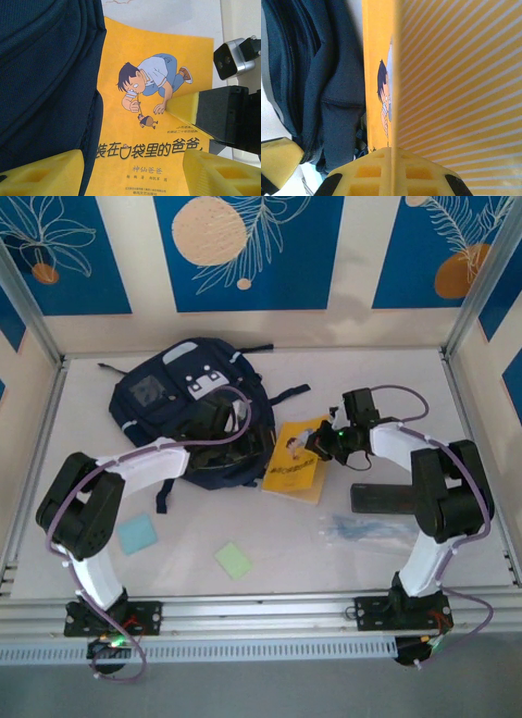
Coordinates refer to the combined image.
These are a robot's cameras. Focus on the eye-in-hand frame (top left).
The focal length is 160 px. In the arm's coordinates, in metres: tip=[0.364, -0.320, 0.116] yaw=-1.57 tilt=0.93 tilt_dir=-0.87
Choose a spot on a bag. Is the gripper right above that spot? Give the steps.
Bag: pixel (44, 82)
Going straight down, the gripper lands at: (93, 147)
Error right in the image ≈ -0.039 m
Error up in the image ≈ 0.045 m
Image right, in the arm's axes = (cos(yaw), sin(yaw)) = (cos(-1.57), sin(-1.57)) = (0.001, -1.000)
Image up, in the arm's axes = (-sin(yaw), cos(yaw)) = (1.000, 0.001)
Move = error right · image right + error up · image up = -0.039 · (0.001, -1.000) + 0.045 · (1.000, 0.001) = (0.045, 0.039) m
New position = tip + move = (0.364, -0.320) + (0.045, 0.039) = (0.409, -0.281) m
Distance to move = √(0.045² + 0.039²) = 0.060 m
Lined up (within 0.02 m)? 0.060 ≥ 0.02, so no
